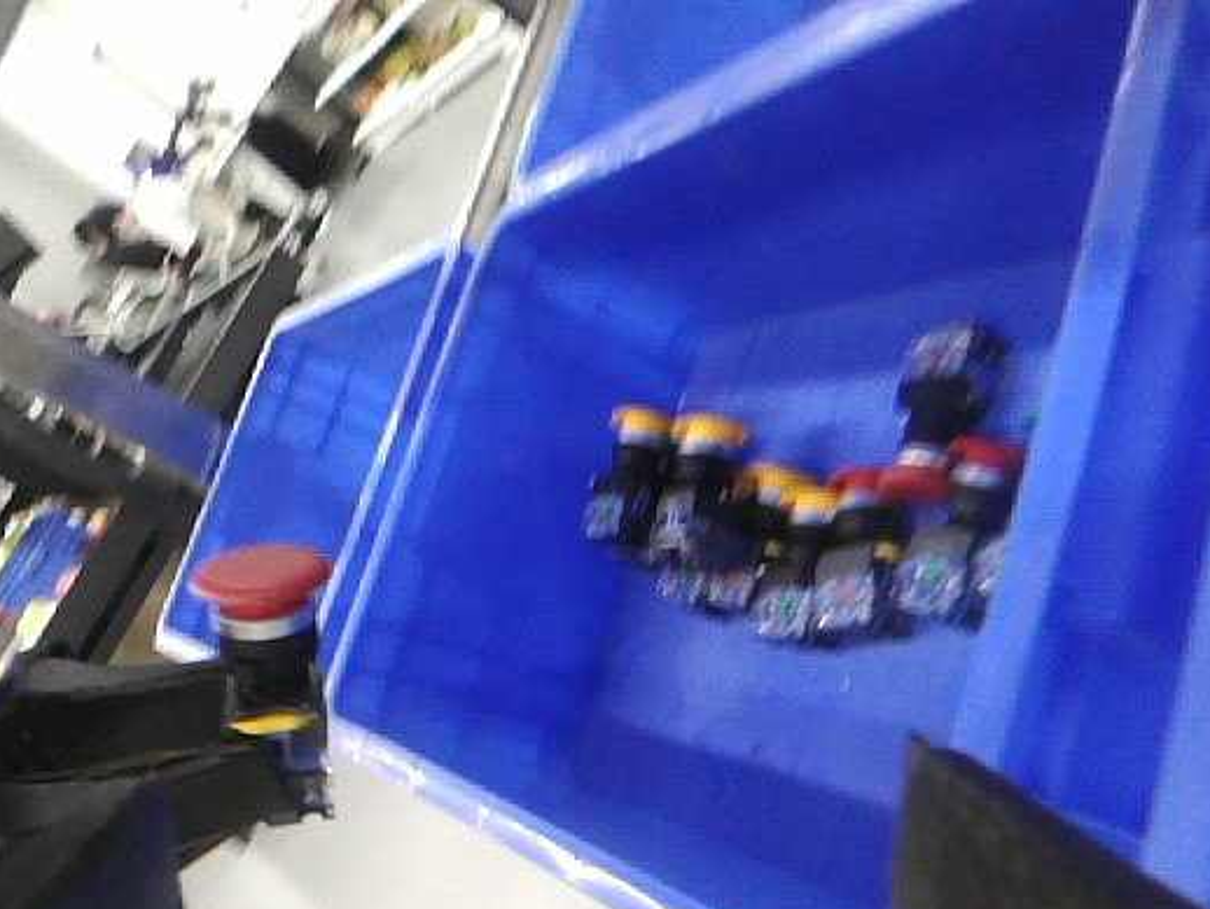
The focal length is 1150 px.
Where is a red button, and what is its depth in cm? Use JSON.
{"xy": [255, 583], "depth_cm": 31.7}
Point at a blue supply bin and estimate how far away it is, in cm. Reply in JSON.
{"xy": [884, 176], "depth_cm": 48.8}
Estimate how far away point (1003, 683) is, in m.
0.269
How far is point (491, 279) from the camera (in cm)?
66.2
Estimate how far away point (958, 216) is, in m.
0.500
